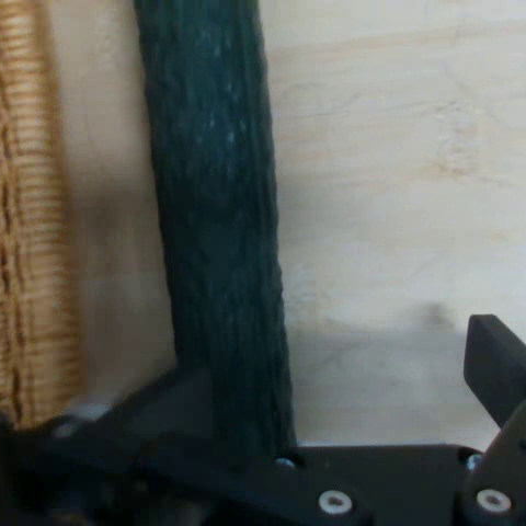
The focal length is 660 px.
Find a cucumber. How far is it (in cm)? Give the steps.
Pixel: (206, 92)
Endpoints: (161, 231), (276, 218)
Apparent size = √((276 − 161)² + (231 − 218)²) = 116 px
Actual size ≈ 3.4 cm
Distance = focal length × actual size / apparent size = 660 × 3.4 / 116 = 19.3 cm
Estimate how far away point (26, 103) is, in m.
0.223
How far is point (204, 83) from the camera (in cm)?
18.8
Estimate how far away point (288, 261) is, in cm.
21.3
